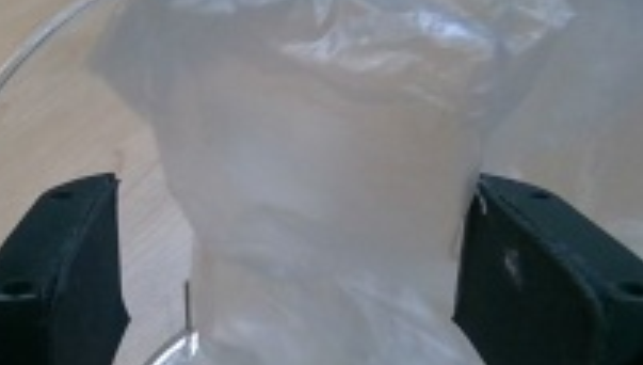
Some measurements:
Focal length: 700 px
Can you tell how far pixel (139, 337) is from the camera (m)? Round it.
0.25 metres.
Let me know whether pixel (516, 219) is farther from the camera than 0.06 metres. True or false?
True.
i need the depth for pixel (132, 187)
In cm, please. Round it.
29 centimetres.
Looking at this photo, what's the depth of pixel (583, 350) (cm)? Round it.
8 centimetres.
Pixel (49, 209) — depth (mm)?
87 millimetres.
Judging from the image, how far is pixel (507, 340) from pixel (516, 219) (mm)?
16 millimetres.
